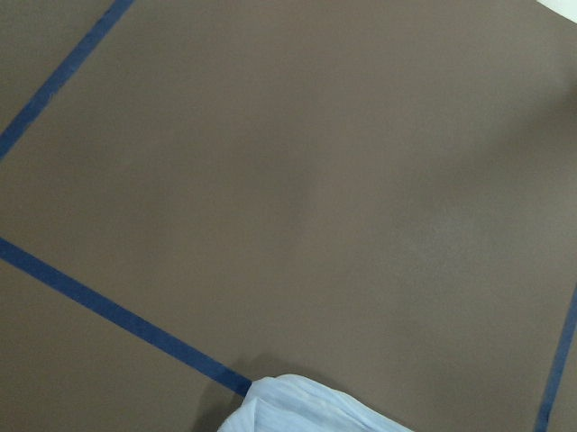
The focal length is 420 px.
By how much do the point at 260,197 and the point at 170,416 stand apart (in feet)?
0.47

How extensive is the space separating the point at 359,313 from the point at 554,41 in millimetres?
306

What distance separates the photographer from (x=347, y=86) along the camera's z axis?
314 millimetres

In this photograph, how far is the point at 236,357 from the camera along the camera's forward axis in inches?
10.03

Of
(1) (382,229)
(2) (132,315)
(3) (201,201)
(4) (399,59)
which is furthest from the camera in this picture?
(4) (399,59)

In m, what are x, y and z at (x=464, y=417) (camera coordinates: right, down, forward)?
(0.117, 0.132, 0.278)

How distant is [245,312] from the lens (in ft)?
0.86

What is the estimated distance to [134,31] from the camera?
0.29 meters

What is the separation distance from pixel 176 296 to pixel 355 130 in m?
0.17

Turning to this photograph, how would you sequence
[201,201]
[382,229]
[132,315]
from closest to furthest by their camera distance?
[132,315], [201,201], [382,229]

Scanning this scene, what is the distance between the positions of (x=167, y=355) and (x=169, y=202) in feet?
0.30

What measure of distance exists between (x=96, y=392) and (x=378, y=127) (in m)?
0.25

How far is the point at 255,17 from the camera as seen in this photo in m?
0.31

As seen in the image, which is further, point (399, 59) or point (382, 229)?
point (399, 59)

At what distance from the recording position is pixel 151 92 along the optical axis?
0.918 feet

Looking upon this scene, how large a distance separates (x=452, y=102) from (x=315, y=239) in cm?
16.2

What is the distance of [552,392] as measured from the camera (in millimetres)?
296

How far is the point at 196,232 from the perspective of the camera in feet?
0.87

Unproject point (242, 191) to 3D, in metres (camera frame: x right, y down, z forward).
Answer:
(-0.031, -0.018, 0.278)

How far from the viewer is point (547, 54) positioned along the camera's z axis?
36.5 centimetres

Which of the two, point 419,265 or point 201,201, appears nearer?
point 201,201

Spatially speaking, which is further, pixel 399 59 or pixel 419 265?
pixel 399 59

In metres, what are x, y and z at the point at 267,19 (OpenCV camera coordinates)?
(-0.016, -0.148, 0.311)
